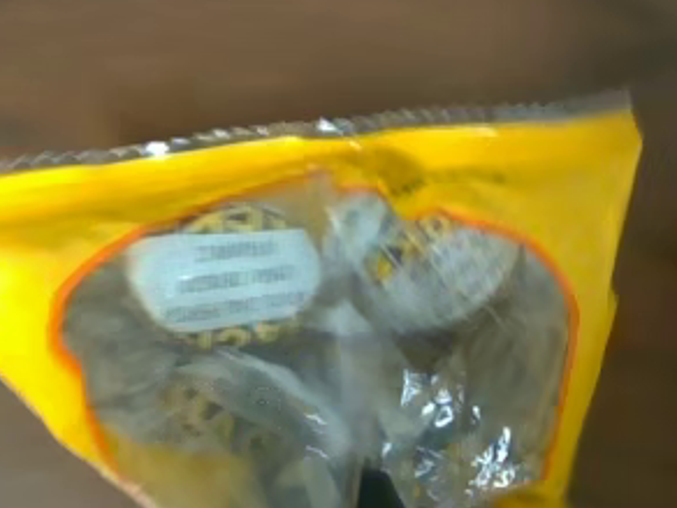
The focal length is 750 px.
Input: Of the point at (541, 490) and the point at (114, 328), which one is farther from the camera? Return JSON.
Output: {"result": "point at (541, 490)"}
Input: How much is the distance from the point at (114, 328) to the point at (610, 242)? Measure in cm. Return JSON.
Output: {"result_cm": 8.2}
Input: Pick the nearer of the point at (610, 242) and the point at (119, 386). Return JSON.
Output: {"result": "point at (119, 386)"}
Input: The point at (311, 35) or the point at (562, 189), which one's closer? Return JSON.
Output: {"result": "point at (562, 189)"}
